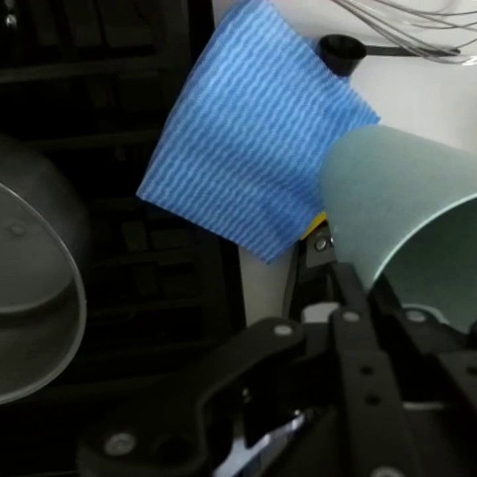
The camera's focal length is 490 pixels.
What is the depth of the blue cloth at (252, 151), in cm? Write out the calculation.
Physical size ≈ 15.8 cm
Opposite edges: (208, 229), (312, 49)
Apparent size = sqrt((312 - 208)^2 + (229 - 49)^2) = 208 px
Depth = focal length * physical size / apparent size = 490 * 15.8 / 208 = 37.2 cm
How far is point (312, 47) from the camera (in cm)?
35.9
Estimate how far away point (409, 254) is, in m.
0.24
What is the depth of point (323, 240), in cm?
42.2
